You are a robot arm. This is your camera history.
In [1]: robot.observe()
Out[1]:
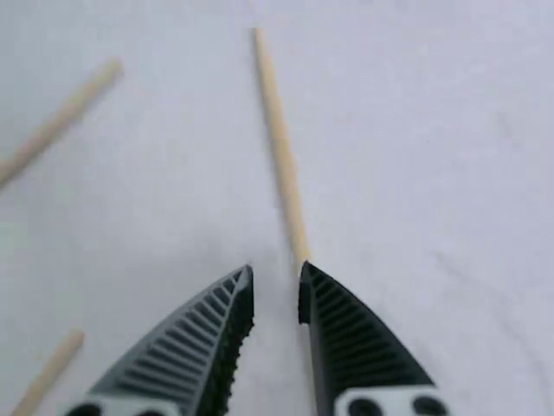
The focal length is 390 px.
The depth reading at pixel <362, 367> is 9.0 centimetres.
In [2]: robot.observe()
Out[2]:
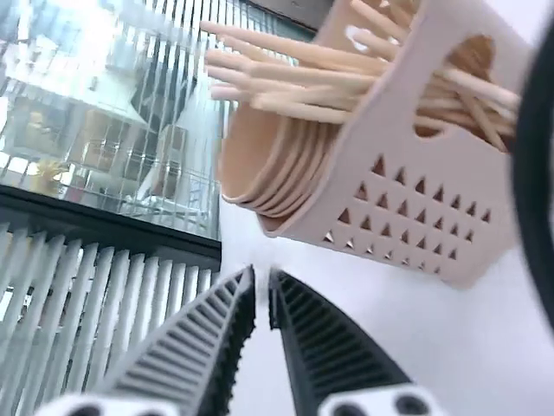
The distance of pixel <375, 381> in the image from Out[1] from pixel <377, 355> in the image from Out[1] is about 0.8 centimetres.
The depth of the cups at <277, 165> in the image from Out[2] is 18.7 centimetres.
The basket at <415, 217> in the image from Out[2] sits 21.8 centimetres from the camera.
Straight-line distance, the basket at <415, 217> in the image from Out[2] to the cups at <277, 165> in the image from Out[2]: 8.7 centimetres.
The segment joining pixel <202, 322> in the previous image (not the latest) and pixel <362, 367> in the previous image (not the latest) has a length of 4.1 centimetres.
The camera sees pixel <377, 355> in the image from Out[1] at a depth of 9.3 centimetres.
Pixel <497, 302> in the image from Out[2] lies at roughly 25.7 centimetres from the camera.
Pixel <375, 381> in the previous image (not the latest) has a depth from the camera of 8.6 centimetres.
